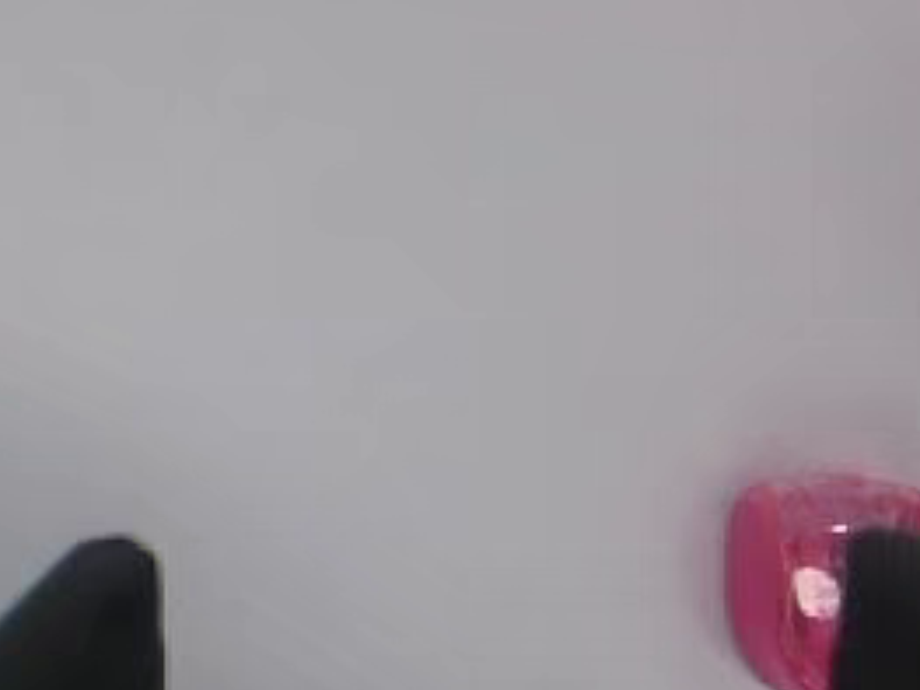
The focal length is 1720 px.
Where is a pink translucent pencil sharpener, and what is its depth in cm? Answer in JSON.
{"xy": [792, 527], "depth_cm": 30.1}
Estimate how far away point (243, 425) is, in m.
0.290
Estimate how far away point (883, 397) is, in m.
0.325
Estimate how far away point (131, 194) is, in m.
0.288
